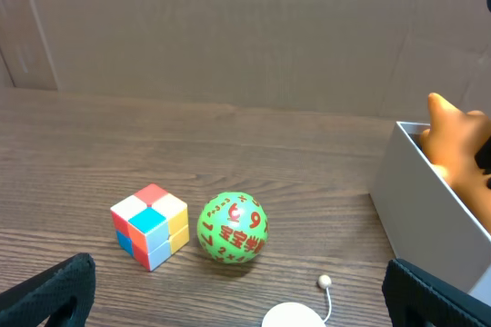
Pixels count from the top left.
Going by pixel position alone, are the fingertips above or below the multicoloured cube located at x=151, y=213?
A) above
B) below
B)
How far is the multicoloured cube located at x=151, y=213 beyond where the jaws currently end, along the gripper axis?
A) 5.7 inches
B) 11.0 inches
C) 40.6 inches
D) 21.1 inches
A)
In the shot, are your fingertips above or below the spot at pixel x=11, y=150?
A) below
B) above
A)
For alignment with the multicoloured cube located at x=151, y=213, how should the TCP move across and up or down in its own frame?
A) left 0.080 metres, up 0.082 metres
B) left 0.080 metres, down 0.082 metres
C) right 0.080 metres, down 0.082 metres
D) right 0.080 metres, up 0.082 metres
B)
